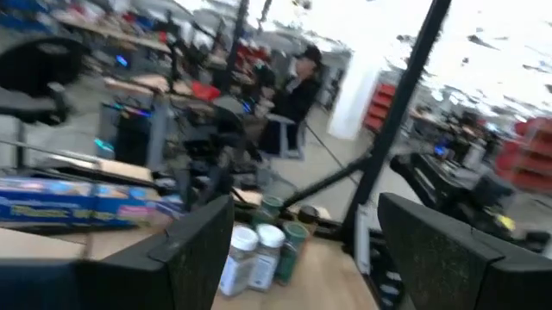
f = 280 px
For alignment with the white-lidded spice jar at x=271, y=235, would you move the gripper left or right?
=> left
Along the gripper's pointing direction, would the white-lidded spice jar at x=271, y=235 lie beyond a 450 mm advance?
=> no
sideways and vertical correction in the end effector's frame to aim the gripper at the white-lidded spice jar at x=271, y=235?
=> 22 mm left, 221 mm down
